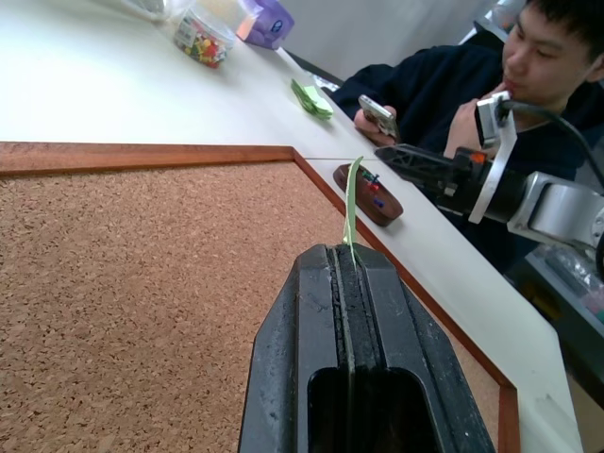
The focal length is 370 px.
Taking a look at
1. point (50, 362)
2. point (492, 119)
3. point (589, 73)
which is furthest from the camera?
point (589, 73)

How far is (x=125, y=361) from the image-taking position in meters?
0.13

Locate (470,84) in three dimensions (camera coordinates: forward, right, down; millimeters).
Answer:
(765, 351, -306)

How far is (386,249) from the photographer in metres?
0.36

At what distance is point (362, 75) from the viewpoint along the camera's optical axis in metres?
0.86

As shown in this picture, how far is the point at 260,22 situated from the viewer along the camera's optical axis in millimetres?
578

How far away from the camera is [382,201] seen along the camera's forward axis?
0.42 meters

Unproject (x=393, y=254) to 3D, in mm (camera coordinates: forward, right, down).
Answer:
(359, 87, 24)

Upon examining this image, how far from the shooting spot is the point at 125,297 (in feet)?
0.49

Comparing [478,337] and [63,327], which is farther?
[478,337]

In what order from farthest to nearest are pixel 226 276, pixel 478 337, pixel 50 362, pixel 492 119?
pixel 478 337, pixel 492 119, pixel 226 276, pixel 50 362

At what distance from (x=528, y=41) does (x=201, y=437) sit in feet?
2.36

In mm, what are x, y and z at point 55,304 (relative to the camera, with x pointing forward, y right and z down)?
(130, -89, 27)

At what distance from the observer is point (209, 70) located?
41.1 cm

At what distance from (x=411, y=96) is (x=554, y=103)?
26.9cm

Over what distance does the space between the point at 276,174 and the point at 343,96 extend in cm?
55.1

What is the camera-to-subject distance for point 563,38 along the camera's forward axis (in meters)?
0.55

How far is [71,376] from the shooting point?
119mm

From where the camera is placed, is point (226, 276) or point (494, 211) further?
point (494, 211)

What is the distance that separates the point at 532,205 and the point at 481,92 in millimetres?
550

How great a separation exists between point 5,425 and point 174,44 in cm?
39.4

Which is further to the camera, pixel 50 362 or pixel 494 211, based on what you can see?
pixel 494 211

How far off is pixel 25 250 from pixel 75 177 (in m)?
0.05
